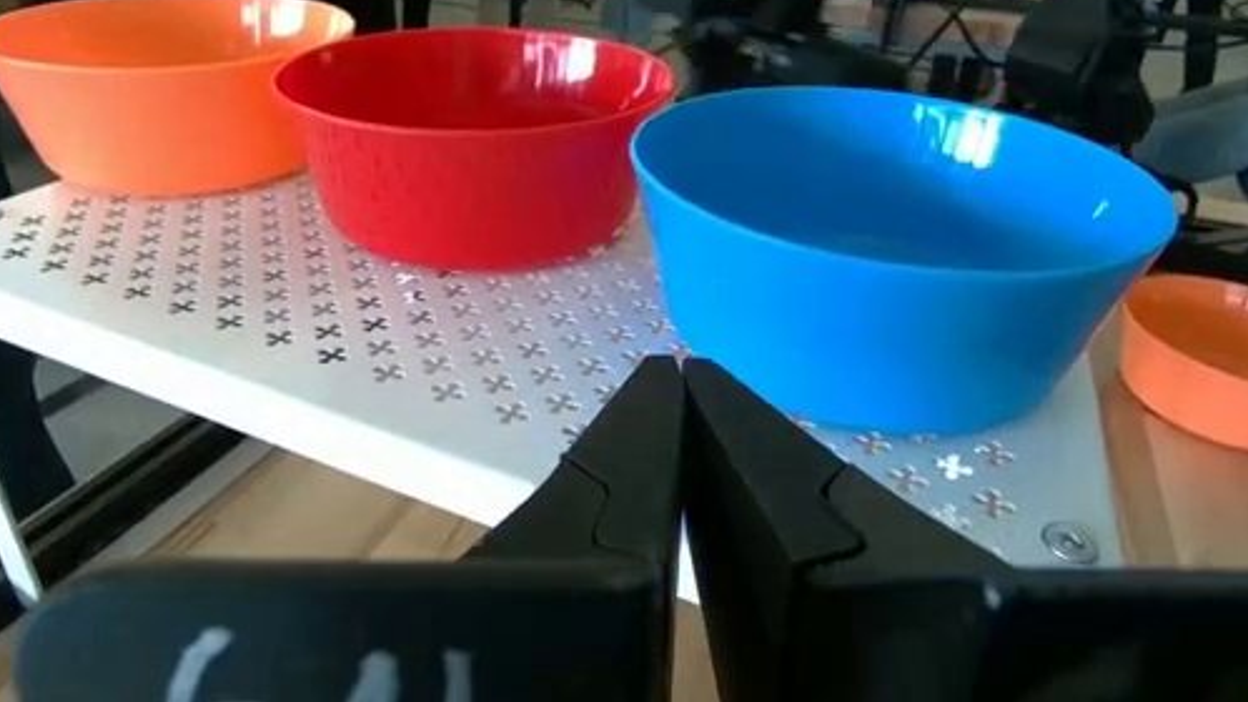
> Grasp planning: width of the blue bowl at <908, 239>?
~0.096 metres
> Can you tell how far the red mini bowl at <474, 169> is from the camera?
~0.216 metres
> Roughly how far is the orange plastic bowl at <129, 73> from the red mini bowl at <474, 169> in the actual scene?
~0.114 metres
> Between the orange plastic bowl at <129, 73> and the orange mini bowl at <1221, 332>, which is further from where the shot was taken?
the orange mini bowl
